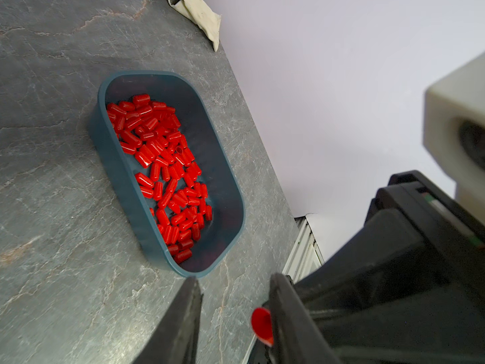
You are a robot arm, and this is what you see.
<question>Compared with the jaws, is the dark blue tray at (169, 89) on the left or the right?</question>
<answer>Left, that's it.</answer>
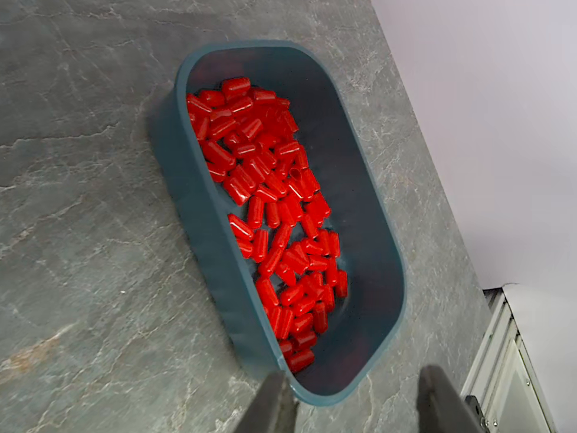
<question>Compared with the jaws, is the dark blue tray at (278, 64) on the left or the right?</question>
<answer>Left, that's it.</answer>
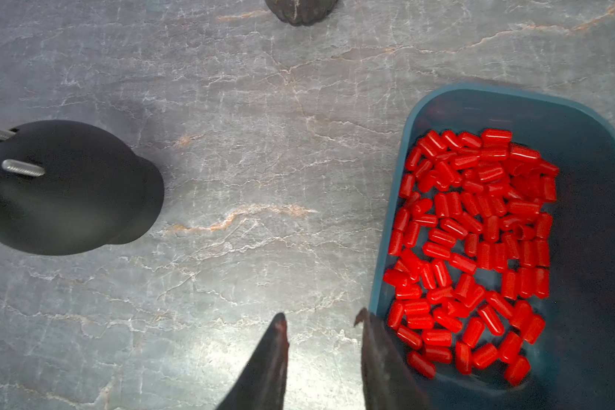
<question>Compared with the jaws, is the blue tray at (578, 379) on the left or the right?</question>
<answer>Right, that's it.</answer>
